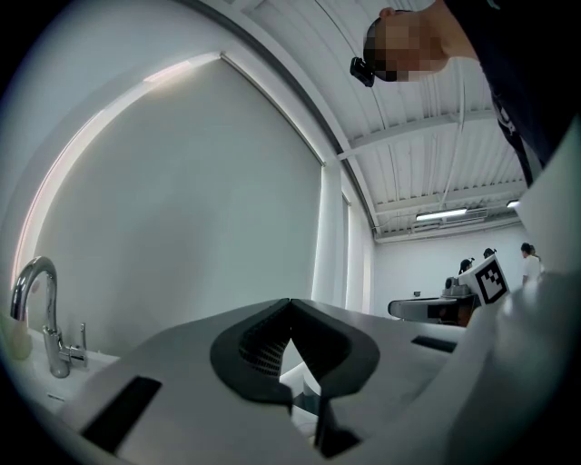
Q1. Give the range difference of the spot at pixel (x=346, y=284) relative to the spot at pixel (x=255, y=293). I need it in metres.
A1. About 1.27 metres.

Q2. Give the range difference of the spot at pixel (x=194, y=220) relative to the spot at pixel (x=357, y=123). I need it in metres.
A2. About -0.87 metres.

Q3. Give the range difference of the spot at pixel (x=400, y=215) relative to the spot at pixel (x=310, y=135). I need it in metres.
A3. About 1.59 metres.

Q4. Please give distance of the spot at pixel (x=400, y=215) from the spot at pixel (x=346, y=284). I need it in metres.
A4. About 2.52 metres.

